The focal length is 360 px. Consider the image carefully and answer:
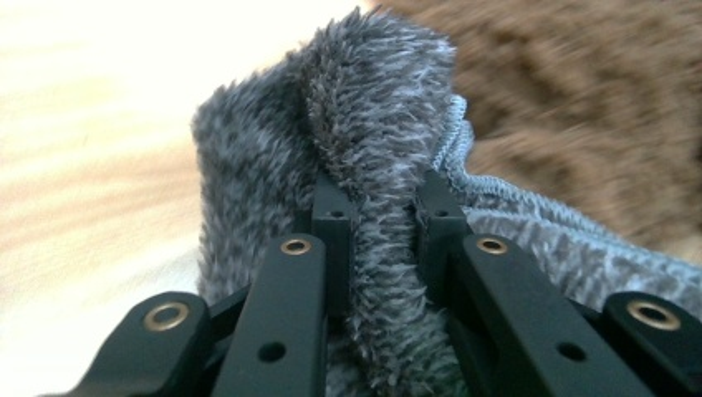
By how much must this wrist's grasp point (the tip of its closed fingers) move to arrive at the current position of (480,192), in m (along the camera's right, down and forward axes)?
(0.041, 0.003, 0.018)

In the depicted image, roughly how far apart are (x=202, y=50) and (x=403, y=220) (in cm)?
20.4

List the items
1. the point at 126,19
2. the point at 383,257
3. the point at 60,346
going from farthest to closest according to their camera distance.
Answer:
the point at 126,19 → the point at 60,346 → the point at 383,257

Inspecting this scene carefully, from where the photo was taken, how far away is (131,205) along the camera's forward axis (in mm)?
170

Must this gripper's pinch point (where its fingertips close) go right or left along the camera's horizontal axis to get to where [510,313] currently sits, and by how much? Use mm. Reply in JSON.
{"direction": "right", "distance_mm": 20}

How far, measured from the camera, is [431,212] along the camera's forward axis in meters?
0.084

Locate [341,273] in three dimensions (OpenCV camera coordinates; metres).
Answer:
(-0.002, 0.017, 0.083)

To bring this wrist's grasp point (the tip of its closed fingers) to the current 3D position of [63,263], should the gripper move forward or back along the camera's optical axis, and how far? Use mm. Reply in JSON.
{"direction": "forward", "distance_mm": 42}

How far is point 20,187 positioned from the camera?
161 mm

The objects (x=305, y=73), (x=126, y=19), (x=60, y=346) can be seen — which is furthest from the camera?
(x=126, y=19)

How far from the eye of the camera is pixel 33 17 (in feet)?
0.694

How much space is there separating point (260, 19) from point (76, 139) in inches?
5.84

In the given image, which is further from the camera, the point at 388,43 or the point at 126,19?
the point at 126,19

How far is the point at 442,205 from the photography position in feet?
0.284

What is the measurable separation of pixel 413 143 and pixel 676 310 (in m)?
0.062

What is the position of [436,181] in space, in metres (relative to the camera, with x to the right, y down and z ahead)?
(0.023, -0.005, 0.099)

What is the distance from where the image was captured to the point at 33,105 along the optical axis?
0.603 feet

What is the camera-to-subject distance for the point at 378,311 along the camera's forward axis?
0.271 feet

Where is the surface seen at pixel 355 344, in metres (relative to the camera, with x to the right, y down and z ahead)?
(0.001, 0.034, 0.084)

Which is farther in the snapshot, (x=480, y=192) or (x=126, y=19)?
(x=126, y=19)

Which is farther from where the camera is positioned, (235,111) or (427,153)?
(235,111)

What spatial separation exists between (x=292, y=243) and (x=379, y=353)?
0.032 m

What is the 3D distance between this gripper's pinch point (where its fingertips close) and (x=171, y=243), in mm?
108

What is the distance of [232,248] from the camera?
0.108 metres

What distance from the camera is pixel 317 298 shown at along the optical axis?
0.200 ft
